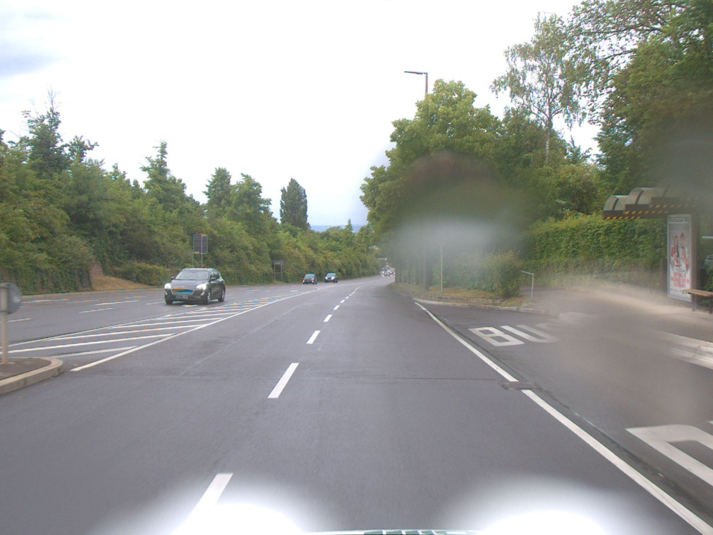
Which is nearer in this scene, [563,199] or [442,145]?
[442,145]

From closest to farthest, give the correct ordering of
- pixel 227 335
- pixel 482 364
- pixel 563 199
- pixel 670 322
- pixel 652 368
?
pixel 652 368 → pixel 482 364 → pixel 670 322 → pixel 227 335 → pixel 563 199

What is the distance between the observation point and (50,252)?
37511 mm

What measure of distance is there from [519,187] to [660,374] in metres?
29.8

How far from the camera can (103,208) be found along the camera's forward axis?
44764 mm

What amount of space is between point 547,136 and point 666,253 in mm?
22625

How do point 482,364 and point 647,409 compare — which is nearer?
point 647,409

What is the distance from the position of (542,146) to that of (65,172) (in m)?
28.0

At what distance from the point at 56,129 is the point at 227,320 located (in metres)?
31.7

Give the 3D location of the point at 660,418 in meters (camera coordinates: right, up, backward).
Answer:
(3.00, -1.42, -7.01)

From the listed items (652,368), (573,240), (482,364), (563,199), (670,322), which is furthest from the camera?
(563,199)

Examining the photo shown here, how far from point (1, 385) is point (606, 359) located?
8.50 meters

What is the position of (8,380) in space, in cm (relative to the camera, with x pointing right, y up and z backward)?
(-406, -126, -858)

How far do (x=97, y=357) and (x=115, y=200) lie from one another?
124 ft

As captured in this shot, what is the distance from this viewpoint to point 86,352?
12382 millimetres

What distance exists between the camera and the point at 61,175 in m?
46.7

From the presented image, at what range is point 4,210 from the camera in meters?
34.3

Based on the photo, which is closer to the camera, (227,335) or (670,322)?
(670,322)

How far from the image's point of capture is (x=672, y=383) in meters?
8.97

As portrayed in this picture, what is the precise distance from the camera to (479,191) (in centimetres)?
3314

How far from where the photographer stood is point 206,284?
30.2 metres

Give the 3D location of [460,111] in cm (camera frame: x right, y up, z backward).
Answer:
(496, 705, -3400)

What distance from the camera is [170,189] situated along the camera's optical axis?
65991mm
